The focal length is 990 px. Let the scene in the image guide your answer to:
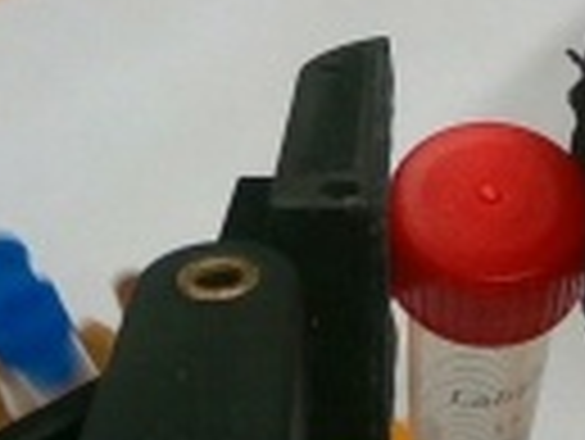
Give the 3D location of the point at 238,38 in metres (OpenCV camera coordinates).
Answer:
(-0.024, -0.083, 0.448)

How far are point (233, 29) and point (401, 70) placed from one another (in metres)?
0.084

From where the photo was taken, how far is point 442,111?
40.2cm

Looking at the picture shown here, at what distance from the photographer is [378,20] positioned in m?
0.445

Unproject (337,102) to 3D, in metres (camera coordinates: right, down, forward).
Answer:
(0.004, -0.011, 0.092)

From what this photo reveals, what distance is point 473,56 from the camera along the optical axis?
0.421 metres

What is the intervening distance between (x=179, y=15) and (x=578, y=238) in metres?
0.396

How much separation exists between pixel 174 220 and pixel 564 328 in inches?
5.91

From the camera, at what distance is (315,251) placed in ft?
0.254

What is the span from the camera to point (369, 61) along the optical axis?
0.101m

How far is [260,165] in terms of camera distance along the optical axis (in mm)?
394

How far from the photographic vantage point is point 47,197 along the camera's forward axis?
398 millimetres

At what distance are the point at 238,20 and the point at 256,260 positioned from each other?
0.395 metres

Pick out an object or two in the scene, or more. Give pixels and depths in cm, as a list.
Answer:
- red-capped tube (482, 387): 10.0 cm

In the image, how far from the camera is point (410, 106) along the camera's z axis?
1.334ft
